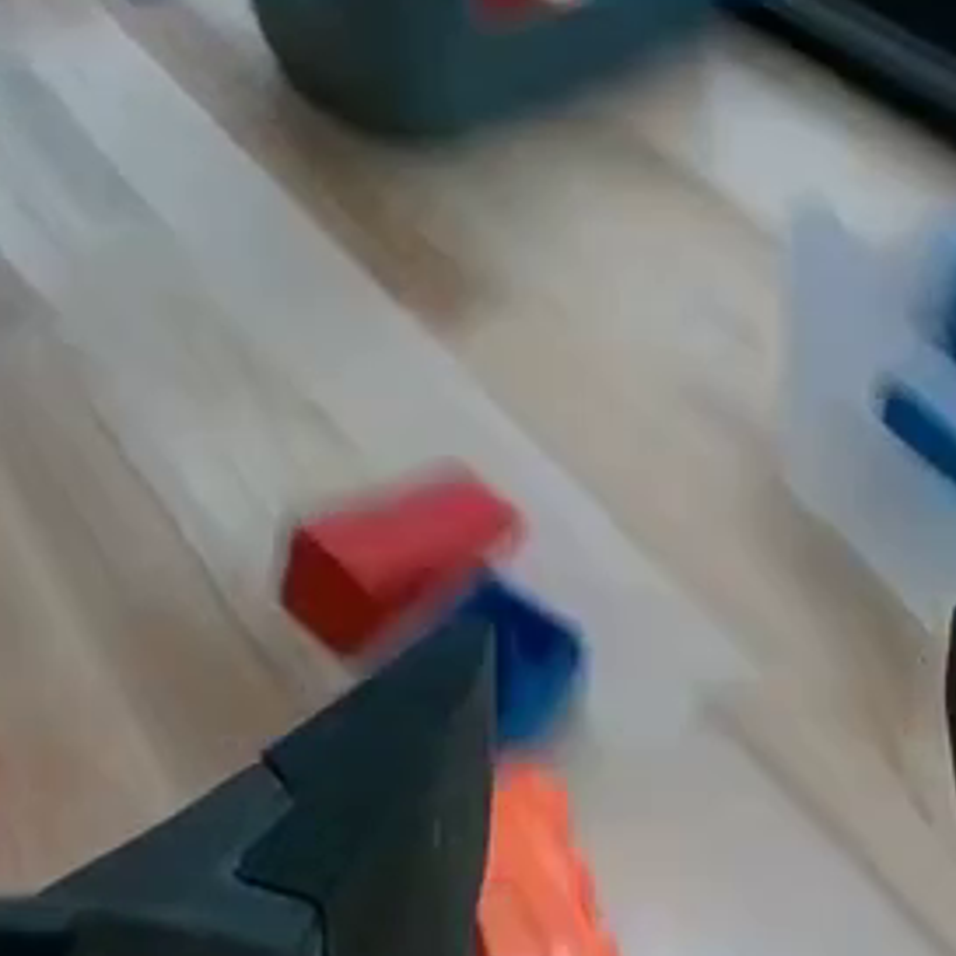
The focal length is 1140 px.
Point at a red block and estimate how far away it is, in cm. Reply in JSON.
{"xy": [400, 544], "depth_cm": 28.5}
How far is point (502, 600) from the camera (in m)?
0.268
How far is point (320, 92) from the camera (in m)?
0.451
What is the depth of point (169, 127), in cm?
44.2
